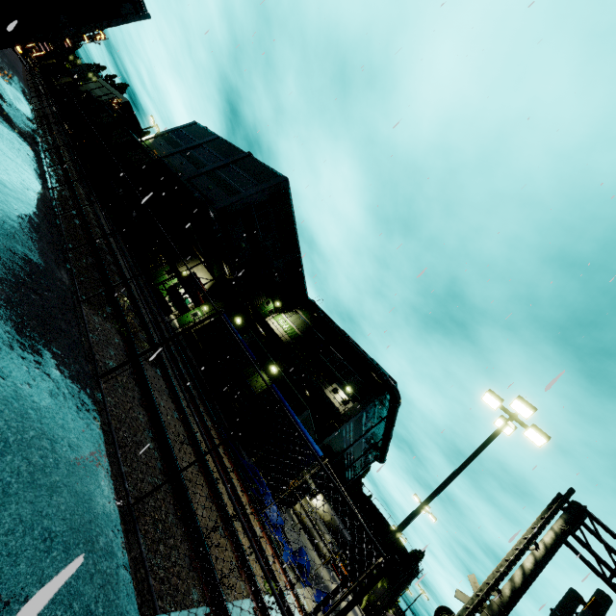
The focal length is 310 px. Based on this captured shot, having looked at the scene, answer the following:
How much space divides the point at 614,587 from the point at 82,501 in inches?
566

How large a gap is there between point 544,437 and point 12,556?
1416cm

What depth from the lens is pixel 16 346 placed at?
350 cm

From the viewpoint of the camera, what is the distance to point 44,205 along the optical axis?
794cm

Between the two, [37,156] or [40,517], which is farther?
[37,156]

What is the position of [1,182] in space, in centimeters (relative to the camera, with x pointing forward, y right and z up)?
(649, -646, 265)

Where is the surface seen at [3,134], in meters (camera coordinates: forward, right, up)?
(8.91, -8.81, 5.02)

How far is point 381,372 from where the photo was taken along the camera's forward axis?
100ft

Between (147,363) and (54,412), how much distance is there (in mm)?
4777

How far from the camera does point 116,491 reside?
142 inches

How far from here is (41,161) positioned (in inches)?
435

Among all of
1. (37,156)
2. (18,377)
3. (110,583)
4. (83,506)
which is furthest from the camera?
(37,156)

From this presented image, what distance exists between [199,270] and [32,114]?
1549 centimetres

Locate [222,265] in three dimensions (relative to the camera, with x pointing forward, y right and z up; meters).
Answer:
(29.05, -8.03, 4.04)

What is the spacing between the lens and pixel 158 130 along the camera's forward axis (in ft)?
135

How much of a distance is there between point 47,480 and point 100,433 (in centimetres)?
128

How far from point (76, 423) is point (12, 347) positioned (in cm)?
110

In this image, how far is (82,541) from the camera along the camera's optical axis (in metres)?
2.73

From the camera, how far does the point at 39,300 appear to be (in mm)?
4625

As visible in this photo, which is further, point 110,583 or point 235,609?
point 235,609

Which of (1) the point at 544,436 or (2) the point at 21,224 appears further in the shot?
(1) the point at 544,436

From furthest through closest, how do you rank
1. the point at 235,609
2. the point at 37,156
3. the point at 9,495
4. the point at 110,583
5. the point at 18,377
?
the point at 37,156 → the point at 235,609 → the point at 18,377 → the point at 110,583 → the point at 9,495

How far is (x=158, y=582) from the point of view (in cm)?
328
